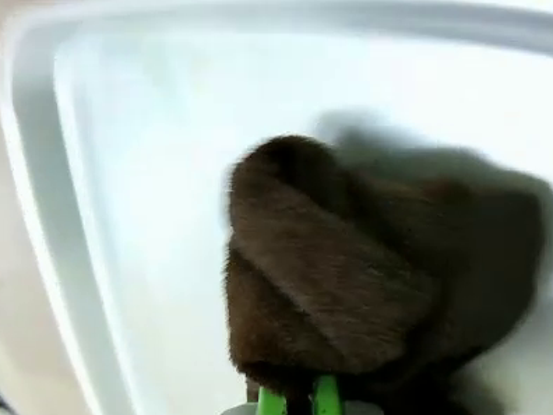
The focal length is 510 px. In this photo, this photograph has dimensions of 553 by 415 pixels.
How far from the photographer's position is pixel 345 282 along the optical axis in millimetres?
109

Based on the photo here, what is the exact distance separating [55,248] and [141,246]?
7.4 cm

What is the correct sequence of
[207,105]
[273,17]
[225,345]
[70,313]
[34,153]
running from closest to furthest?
[273,17] < [207,105] < [225,345] < [34,153] < [70,313]

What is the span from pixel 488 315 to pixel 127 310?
0.672 feet

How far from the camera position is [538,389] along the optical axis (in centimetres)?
12.3

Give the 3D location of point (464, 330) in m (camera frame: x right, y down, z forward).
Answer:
(0.045, 0.029, 0.114)

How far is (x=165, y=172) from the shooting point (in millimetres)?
193

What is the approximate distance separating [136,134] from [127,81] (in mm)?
22

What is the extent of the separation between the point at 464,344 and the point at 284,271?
0.157ft

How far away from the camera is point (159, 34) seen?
0.540 ft

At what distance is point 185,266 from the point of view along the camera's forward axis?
212 mm

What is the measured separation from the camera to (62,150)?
243 millimetres

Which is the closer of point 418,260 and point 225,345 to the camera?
point 418,260

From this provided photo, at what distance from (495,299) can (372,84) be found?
6.0cm

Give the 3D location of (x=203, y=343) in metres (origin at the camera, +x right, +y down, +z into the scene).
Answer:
(-0.034, 0.062, 0.229)

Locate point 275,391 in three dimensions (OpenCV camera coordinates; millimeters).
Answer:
(0, 43, 113)

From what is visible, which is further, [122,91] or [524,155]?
[122,91]

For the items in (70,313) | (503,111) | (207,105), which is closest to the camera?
(503,111)

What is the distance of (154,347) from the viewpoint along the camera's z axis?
10.43 inches

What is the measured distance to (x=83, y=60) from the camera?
0.200 meters

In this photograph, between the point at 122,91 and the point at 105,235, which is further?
the point at 105,235

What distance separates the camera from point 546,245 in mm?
108
